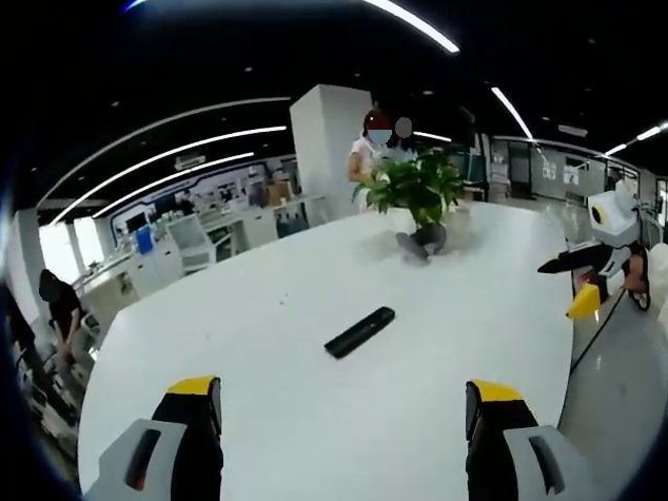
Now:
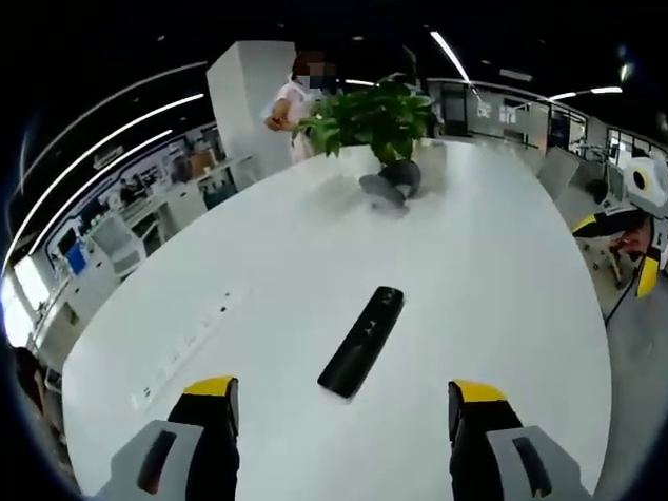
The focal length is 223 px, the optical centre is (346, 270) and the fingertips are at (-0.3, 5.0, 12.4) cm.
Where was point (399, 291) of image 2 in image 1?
[394, 312]
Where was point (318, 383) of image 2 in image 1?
[324, 347]
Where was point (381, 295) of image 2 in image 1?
[383, 311]
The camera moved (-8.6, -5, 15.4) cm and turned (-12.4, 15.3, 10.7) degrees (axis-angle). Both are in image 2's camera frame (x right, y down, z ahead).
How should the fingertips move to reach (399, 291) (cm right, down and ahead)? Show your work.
Match in image 1: (394, 312)
Lens distortion: small
Without the rotation = (394, 312) rotated by (12.4, -15.3, -10.7) degrees = (336, 259)
Disparity in x = 336 - 399 = -63 px
Pixels from centre = 336 - 346 = -10 px
Depth = (focal length * move right - pixels from centre * move ahead) / disparity = (223 * (-8.6) - (-10) * 15.4) / (-63) = (-1917.8 - (-154)) / (-63) = -1763.8 / (-63) = 28.0 cm
Right of the camera = (x - centre x) * depth / focal length = (399 - 346) * 28.0 / 223 = 6.7 cm
Down from the camera = (y - centre y) * depth / focal length = (291 - 270) * 28.0 / 223 = 2.6 cm
Offset = (right, down, depth) - fingertips = (6.7, 2.6, 28.0) - (-0.3, 5.0, 12.4) = (7.0, -2.4, 15.6) cm
Between the fingers? no
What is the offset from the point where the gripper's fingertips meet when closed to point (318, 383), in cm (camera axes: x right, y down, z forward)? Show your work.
Match in image 1: (324, 347)
Lens distortion: too large to triangulate
Estimated depth ~ 20.5 cm
Right of the camera ~ -2.9 cm
Down from the camera ~ 11.5 cm
Offset = (right, down, depth) - fingertips = (-2.9, 11.5, 20.5) - (-0.3, 5.0, 12.4) = (-2.6, 6.5, 8.1) cm
Between the fingers? no
